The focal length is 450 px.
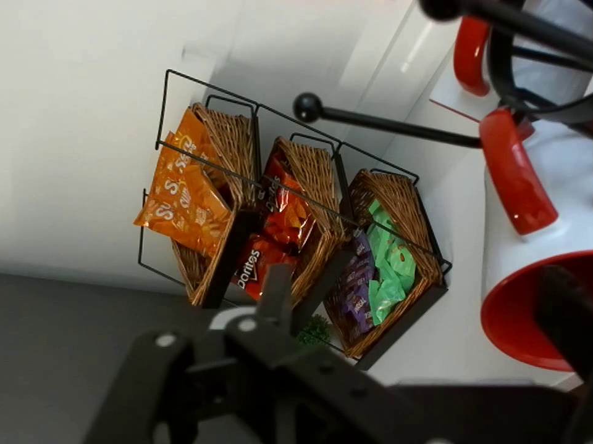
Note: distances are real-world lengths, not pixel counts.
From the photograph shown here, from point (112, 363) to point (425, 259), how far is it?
2.467 ft

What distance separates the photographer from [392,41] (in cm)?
79.1

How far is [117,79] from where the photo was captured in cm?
81.9

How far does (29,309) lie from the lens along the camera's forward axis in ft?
3.515

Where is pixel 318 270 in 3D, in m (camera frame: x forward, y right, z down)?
(0.717, 0.036, 0.077)

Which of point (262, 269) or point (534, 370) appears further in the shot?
point (262, 269)

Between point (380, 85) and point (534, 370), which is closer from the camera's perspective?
point (534, 370)

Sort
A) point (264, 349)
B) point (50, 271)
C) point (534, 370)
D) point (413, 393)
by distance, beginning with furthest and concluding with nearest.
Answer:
1. point (50, 271)
2. point (534, 370)
3. point (264, 349)
4. point (413, 393)

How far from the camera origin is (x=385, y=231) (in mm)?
772

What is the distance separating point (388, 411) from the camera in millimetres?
74

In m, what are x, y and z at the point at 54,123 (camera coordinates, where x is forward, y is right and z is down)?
(0.870, -0.444, -0.183)

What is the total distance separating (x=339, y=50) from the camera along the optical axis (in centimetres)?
79.9

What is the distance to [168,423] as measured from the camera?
8.2 centimetres

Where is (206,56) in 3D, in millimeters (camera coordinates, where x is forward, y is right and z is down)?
(796, -154, -286)

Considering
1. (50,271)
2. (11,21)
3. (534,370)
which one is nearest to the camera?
(534,370)

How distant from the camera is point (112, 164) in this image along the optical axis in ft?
3.074

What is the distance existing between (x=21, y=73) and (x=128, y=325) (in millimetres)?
595

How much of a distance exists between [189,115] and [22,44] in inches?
11.47

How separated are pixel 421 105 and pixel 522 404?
832 millimetres

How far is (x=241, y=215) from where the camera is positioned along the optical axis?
26.26 inches

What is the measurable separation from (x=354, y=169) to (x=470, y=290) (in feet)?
1.084

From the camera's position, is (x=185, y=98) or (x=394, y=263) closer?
(x=394, y=263)

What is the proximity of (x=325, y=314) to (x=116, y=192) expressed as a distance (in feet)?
1.685
